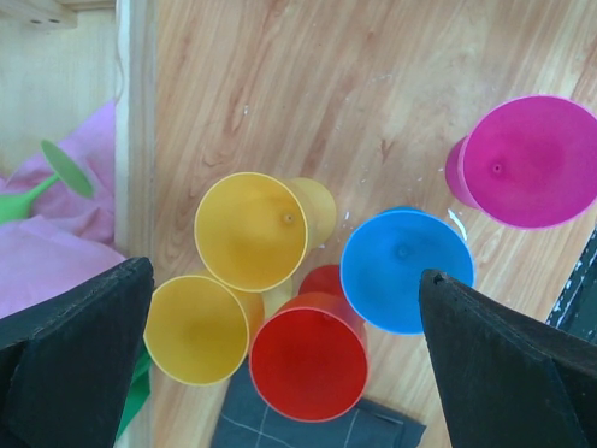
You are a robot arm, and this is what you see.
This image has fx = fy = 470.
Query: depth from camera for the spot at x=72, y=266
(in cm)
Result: 31.2 cm
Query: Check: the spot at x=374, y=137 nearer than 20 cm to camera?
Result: no
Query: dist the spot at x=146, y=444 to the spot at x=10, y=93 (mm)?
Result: 439 mm
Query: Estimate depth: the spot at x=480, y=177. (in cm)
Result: 38.1 cm
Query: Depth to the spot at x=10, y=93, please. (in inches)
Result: 21.2 in
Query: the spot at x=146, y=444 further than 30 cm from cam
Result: yes
